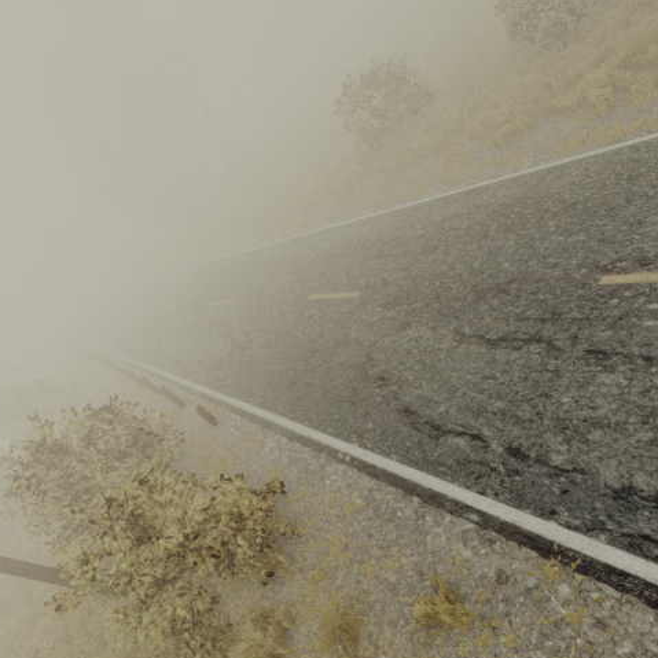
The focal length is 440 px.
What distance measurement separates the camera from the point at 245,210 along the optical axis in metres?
27.7

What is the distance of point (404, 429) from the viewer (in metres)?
7.05

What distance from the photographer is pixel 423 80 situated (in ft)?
69.3

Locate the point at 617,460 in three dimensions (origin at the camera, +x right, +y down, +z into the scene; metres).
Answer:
(3.03, 1.43, 4.92)

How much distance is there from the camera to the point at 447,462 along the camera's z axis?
6.18 metres

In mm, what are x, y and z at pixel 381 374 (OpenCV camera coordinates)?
(931, 873, 8293)

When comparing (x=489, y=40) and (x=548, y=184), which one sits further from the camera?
(x=489, y=40)

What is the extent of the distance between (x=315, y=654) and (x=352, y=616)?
0.97 metres

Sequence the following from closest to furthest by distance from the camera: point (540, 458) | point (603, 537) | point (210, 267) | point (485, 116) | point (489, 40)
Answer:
point (603, 537), point (540, 458), point (485, 116), point (489, 40), point (210, 267)

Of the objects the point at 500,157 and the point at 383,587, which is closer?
the point at 383,587

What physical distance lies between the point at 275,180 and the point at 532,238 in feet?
72.7

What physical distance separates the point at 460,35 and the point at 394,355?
19.5 m

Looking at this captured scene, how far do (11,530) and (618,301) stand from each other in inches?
804

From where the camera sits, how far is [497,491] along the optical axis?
547 cm

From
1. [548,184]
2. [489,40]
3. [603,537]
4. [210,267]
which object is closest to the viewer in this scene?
[603,537]

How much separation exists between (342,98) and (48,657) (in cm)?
1972

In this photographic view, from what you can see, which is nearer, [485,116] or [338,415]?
[338,415]

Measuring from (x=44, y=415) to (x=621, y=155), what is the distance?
27.0m

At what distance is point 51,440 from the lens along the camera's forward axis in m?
7.97

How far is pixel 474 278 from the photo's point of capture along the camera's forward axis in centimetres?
854

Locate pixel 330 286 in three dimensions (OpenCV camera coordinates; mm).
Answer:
(-25, -1125, 12216)

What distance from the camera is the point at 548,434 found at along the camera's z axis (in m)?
5.57
